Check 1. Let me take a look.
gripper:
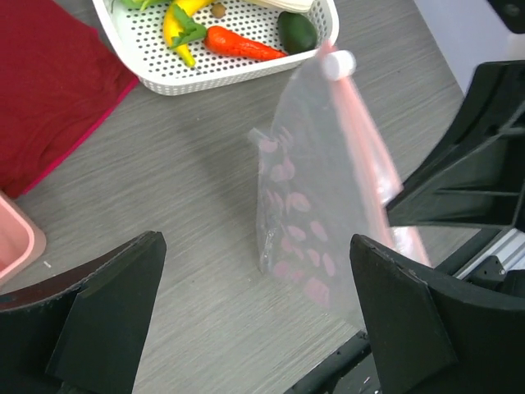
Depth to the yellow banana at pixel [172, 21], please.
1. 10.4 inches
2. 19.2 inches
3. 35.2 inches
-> 2.
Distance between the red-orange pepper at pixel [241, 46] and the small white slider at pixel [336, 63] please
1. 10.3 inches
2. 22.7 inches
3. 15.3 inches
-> 3.
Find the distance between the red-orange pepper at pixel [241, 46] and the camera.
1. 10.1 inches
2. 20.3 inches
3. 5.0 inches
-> 2.
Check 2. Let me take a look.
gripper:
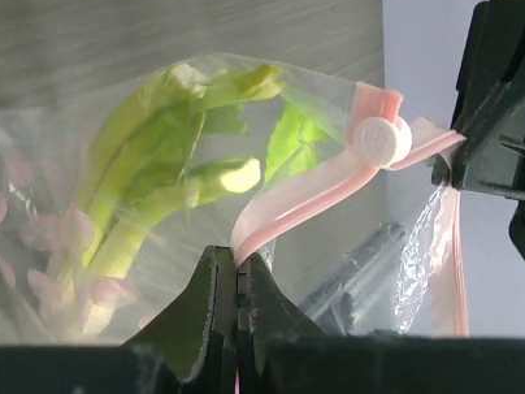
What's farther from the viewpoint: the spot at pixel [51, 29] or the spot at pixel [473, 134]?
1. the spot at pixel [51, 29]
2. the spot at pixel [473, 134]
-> 1.
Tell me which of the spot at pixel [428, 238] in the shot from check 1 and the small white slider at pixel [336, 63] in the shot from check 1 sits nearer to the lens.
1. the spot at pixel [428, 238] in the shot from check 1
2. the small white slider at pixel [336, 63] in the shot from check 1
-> 2.
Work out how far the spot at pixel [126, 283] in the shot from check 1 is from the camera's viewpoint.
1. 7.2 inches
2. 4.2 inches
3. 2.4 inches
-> 2.
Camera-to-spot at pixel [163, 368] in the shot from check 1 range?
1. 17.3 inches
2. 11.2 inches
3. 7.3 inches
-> 1.
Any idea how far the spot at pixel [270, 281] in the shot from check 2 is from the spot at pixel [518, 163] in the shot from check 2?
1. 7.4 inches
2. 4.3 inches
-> 1.
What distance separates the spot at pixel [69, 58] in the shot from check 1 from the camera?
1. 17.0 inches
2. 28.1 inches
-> 1.
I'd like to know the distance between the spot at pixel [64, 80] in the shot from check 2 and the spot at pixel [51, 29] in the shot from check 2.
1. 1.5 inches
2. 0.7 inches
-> 1.
